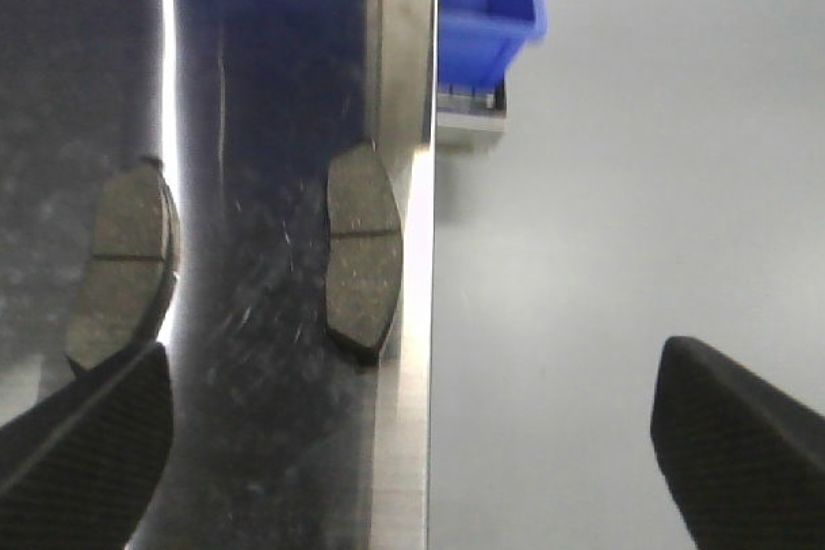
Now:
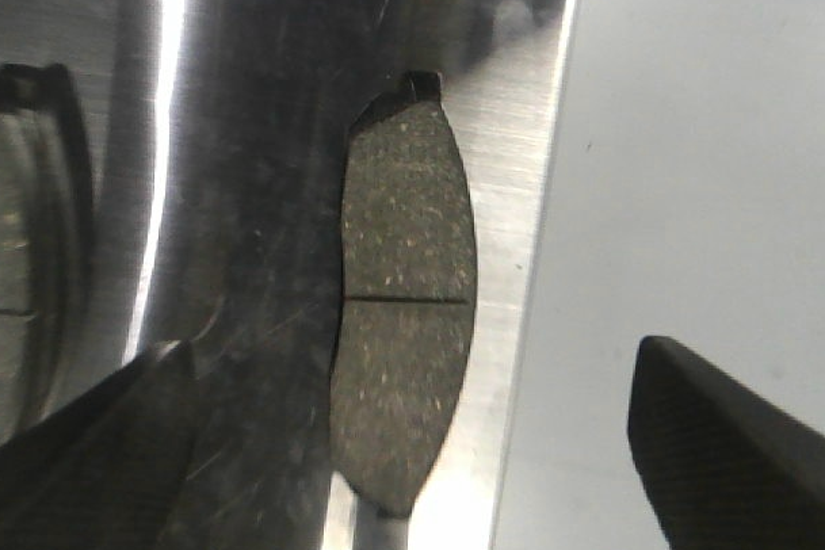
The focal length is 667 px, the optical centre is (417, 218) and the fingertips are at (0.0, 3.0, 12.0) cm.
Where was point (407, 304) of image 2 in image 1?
[363, 235]
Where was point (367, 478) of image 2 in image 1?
[350, 327]
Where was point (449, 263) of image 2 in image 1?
[384, 213]
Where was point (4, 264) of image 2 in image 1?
[150, 233]
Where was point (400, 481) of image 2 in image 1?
[368, 327]
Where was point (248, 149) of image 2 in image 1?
[276, 183]
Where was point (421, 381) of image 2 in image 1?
[375, 272]
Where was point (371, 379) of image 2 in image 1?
[348, 275]
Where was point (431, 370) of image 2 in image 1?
[380, 266]
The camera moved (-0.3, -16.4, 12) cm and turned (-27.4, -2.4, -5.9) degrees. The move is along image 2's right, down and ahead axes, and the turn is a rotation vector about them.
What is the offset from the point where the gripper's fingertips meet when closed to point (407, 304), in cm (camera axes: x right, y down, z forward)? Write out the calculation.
Match in image 1: (363, 235)
Lens distortion: small
Without the rotation = (363, 235) rotated by (27.4, 2.4, 5.9) degrees = (403, -111)
Parallax in y = -111 - 304 = -415 px
Pixels from centre = -111 - 218 = -329 px
Depth = (focal length * move down - pixels from centre * move ahead) / parallax = (667 * (-16.4) - (-329) * 12) / (-415) = (-10938.8 - (-3948)) / (-415) = -6990.8 / (-415) = 16.8 cm
Right of the camera = (x - centre x) * depth / focal length = (407 - 417) * 16.8 / 667 = -0.3 cm
Down from the camera = (y - centre y) * depth / focal length = (304 - 218) * 16.8 / 667 = 2.2 cm
Offset = (right, down, depth) - fingertips = (-0.3, 2.2, 16.8) - (0.0, 3.0, 12.0) = (-0.3, -0.8, 4.8) cm
If I closed now, would that point be between the fingertips? no
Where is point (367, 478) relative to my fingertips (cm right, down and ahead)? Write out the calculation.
Match in image 1: (350, 327)
Lens distortion: small
Without the rotation = (350, 327) rotated by (27.4, 2.4, 5.9) degrees = (382, -6)
Parallax in y = -6 - 478 = -484 px
Pixels from centre = -6 - 218 = -224 px
Depth = (focal length * move down - pixels from centre * move ahead) / parallax = (667 * (-16.4) - (-224) * 12) / (-484) = (-10938.8 - (-2688)) / (-484) = -8250.8 / (-484) = 17.0 cm
Right of the camera = (x - centre x) * depth / focal length = (367 - 417) * 17.0 / 667 = -1.3 cm
Down from the camera = (y - centre y) * depth / focal length = (478 - 218) * 17.0 / 667 = 6.6 cm
Offset = (right, down, depth) - fingertips = (-1.3, 6.6, 17.0) - (0.0, 3.0, 12.0) = (-1.3, 3.6, 5.0) cm
If I closed now, would that point be between the fingertips? no
